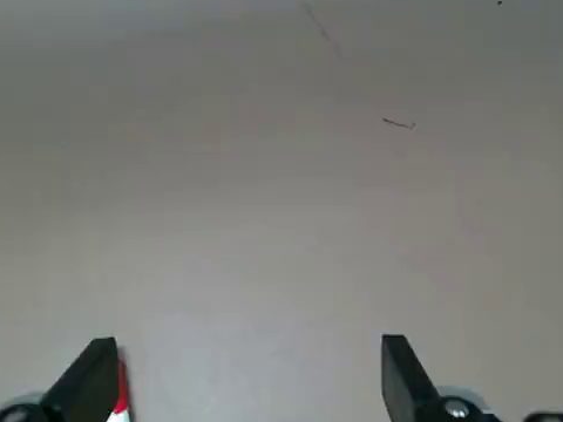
How close are the fingertips to the red-capped white marker at <121, 420>, distance-wise? Round it. 0.19 m
